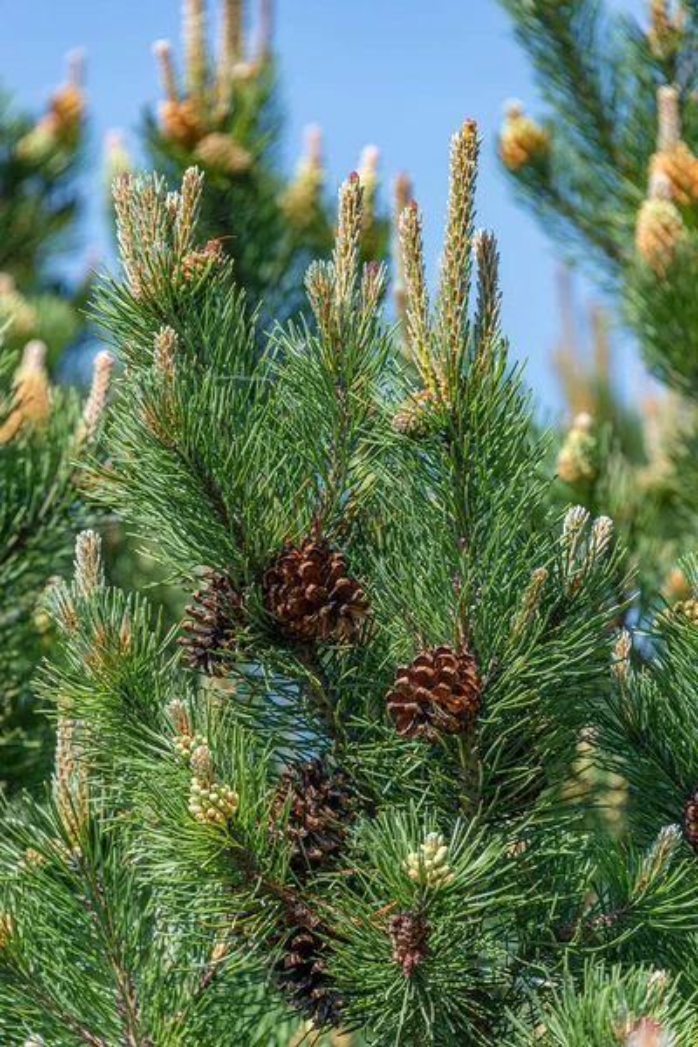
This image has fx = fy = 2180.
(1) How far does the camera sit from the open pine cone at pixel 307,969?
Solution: about 837 mm
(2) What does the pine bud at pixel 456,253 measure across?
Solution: about 11 mm
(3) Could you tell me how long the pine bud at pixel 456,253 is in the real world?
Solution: about 104 mm
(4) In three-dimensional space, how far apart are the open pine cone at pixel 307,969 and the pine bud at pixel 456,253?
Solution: about 279 mm
